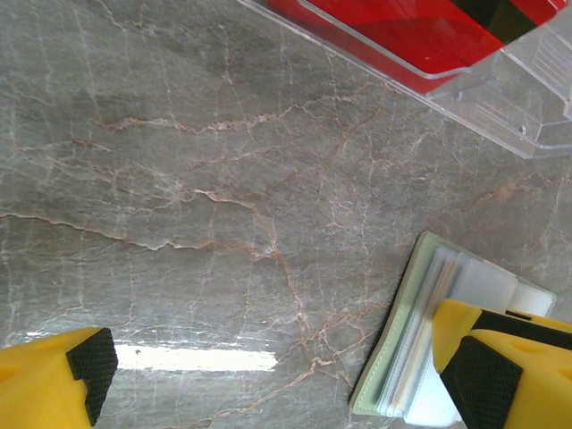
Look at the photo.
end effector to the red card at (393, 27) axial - 75 millimeters
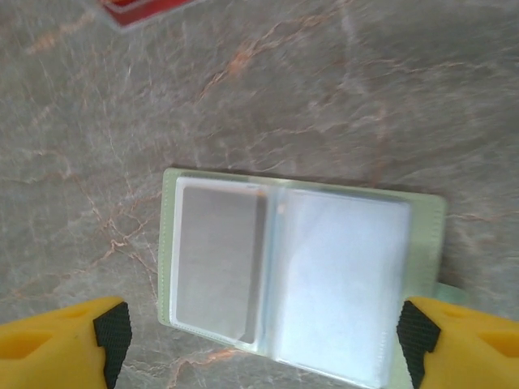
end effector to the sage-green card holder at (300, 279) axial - 64 millimeters
